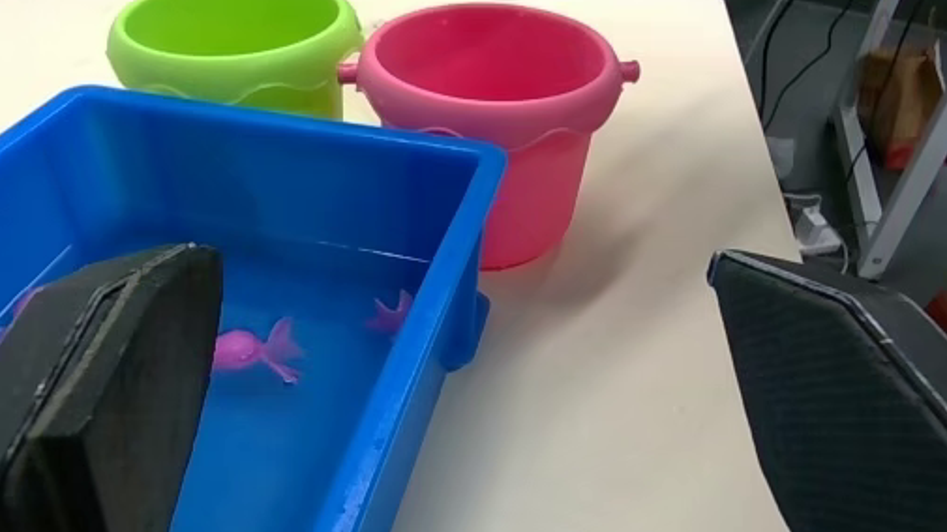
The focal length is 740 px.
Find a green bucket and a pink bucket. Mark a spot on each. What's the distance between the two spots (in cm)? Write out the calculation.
Green bucket: pixel (239, 38), depth ≈ 39.4 cm
Pink bucket: pixel (518, 79), depth ≈ 36.6 cm
Difference across the image ≈ 14.9 cm
Depth difference = 39.4 - 36.6 = 2.8 cm
Distance = sqrt(difference across the image^2 + depth difference^2) = sqrt(14.9^2 + 2.8^2) = 15.2 cm
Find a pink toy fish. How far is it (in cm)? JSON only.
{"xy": [239, 351], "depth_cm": 27.7}
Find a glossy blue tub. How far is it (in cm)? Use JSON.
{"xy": [177, 165], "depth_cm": 32.4}
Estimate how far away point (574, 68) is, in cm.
34.1
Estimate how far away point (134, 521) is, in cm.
6.9
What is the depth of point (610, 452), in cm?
26.7
